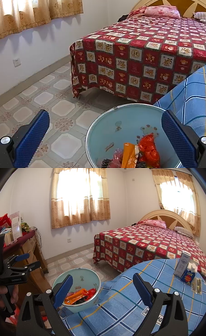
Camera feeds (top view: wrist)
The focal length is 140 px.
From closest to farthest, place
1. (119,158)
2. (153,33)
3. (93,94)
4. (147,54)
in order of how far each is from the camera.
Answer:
(119,158) → (147,54) → (153,33) → (93,94)

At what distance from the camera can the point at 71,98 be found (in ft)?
4.443

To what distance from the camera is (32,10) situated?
1.232m

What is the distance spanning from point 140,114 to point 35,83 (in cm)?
159.7

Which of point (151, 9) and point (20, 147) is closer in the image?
point (20, 147)

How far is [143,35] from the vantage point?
0.959m

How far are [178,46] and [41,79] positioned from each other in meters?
1.617

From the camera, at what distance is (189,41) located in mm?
767

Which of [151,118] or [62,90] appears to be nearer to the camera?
[151,118]

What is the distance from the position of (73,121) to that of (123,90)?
1.585 feet

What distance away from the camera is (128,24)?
136.6cm

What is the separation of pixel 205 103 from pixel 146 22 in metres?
1.442

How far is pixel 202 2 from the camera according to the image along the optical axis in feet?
5.535

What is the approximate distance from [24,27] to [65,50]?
0.814 m

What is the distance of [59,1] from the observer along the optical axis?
1.543 metres

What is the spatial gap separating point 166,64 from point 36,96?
1.311 metres

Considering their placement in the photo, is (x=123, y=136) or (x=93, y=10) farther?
(x=93, y=10)

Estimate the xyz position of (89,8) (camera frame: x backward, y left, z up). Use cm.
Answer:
(-220.9, 24.4, 131.4)

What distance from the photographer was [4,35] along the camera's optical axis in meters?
1.078

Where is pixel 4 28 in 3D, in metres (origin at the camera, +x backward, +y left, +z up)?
(-1.049, 0.989, 0.523)

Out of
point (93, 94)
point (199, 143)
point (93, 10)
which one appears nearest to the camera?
point (199, 143)

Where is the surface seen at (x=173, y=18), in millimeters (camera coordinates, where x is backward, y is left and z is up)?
(-1787, -1084, 980)

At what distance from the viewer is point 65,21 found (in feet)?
6.068
